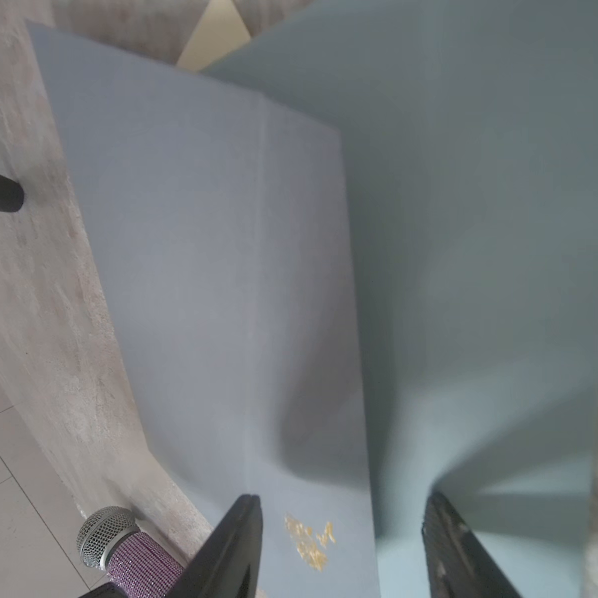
(1) Would a gripper entering from the right border of the photo reach the letter paper at (486, 259) sooner than one entering from the left border?
Solution: yes
(2) To grab the envelope at (196, 259), should the gripper head left or right in the camera's view?
Solution: left
(3) Which way should the camera turn, left or right, for the envelope at (196, 259) to still be visible after whatever is at the centre of the current view has left the frame?
Solution: left
(4) Suppose the letter paper at (486, 259) and a cup placed at the exact middle of the image trade positions. Which way does the letter paper at (486, 259) travel, right or left?
Solution: left
